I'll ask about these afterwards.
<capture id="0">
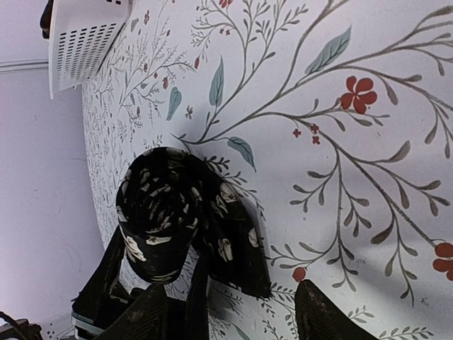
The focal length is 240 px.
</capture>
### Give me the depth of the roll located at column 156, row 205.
0.168 m

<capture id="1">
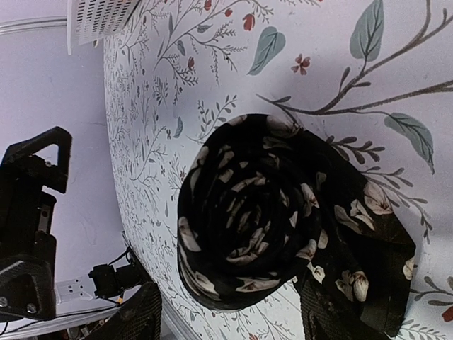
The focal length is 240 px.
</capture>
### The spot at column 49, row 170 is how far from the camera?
0.170 m

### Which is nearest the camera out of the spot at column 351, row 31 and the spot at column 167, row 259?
The spot at column 351, row 31

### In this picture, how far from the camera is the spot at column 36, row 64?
0.547 m

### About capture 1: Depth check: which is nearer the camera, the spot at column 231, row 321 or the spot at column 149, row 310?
The spot at column 149, row 310

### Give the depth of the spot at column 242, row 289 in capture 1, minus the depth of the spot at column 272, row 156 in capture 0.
-0.056 m

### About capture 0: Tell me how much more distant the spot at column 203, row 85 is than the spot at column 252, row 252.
0.024 m

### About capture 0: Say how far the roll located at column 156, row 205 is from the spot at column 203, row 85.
0.091 m

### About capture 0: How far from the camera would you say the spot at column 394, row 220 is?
0.078 m

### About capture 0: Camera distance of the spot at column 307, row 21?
0.093 m

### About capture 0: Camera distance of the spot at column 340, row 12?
0.080 m

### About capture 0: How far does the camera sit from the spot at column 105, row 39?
0.293 m

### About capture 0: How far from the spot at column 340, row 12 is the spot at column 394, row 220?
0.088 m

